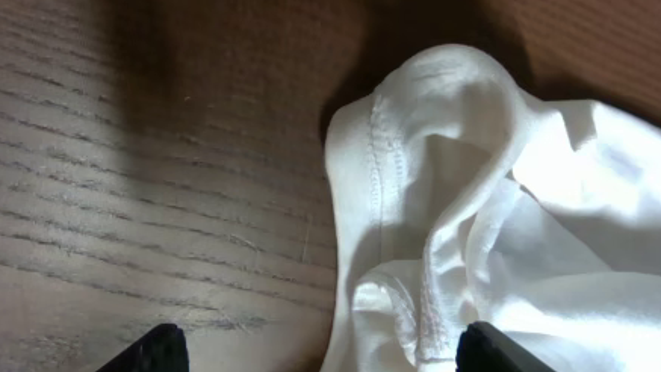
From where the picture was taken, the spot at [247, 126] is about 14.0 cm away.
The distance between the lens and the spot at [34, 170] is 12.8 cm.
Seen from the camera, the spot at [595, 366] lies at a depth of 15.8 cm.
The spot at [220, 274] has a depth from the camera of 15.5 cm.
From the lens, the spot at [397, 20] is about 14.0 cm away.
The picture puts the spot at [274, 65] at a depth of 13.5 cm.
